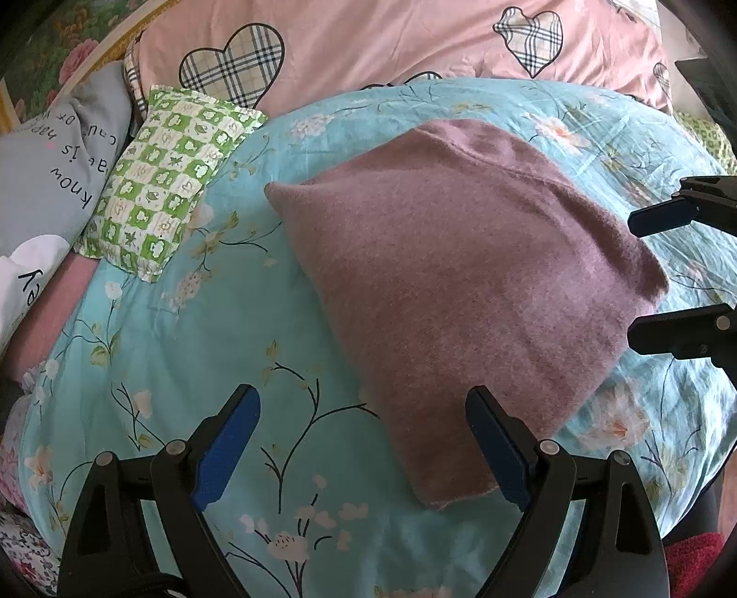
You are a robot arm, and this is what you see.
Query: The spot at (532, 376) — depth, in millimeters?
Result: 127 mm.
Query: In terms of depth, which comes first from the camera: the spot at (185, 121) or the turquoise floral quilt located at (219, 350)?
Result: The turquoise floral quilt located at (219, 350).
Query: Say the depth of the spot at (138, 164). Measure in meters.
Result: 0.327 m.
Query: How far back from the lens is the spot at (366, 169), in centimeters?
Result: 25.8 cm.
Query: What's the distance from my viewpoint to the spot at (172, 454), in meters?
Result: 0.061 m.
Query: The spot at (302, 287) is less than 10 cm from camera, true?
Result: No.
